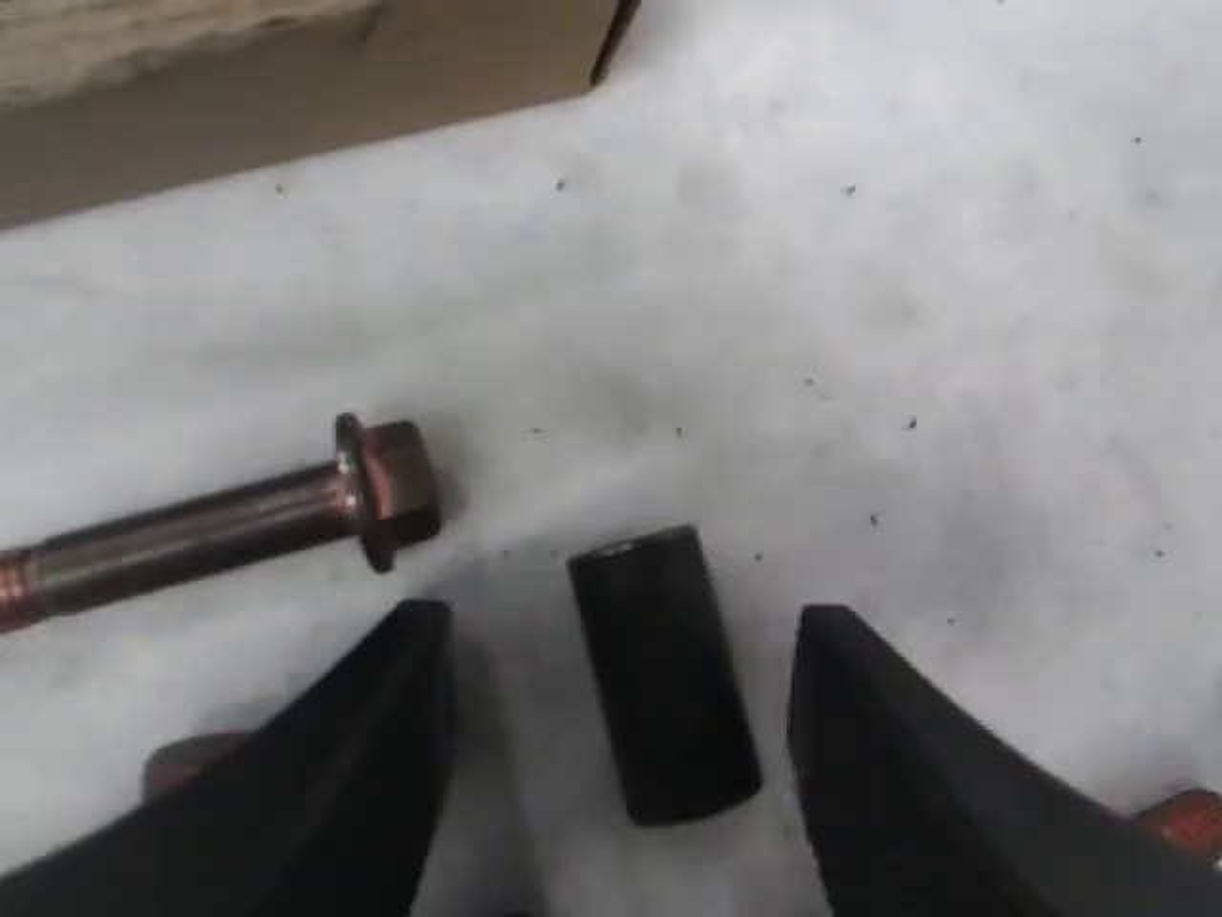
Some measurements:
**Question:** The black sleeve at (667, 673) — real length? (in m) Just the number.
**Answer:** 0.037

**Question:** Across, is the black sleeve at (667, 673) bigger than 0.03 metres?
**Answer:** nope

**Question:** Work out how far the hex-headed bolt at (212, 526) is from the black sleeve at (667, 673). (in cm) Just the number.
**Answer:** 6.1

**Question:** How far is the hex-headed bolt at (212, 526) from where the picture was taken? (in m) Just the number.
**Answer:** 0.118

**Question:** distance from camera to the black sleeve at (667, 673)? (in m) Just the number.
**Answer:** 0.125

